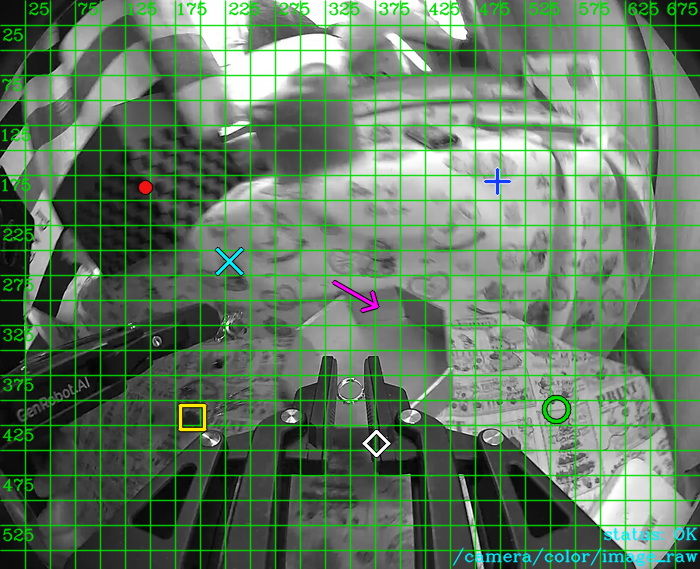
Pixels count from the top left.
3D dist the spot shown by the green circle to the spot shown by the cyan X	12 inches.
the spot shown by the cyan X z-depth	9 inches.
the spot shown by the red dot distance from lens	6 inches.
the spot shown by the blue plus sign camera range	6 inches.
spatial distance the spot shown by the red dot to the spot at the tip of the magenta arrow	9 inches.
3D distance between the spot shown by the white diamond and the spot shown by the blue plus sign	7 inches.
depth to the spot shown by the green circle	6 inches.
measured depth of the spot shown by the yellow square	9 inches.
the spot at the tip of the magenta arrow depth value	9 inches.
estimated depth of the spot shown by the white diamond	3 inches.
